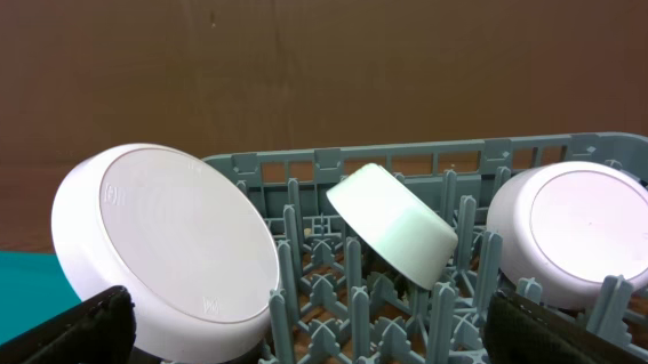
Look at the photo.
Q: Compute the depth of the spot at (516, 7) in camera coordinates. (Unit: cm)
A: It's roughly 49.7 centimeters from the lens.
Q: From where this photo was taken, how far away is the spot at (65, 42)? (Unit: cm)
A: That's 59.6 centimeters.
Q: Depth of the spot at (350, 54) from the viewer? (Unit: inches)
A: That's 21.7 inches.
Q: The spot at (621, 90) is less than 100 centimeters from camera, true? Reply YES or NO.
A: YES
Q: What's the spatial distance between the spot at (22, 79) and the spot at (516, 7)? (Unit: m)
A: Estimated: 0.817 meters.
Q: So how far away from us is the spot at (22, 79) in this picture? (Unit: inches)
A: Around 25.1 inches.
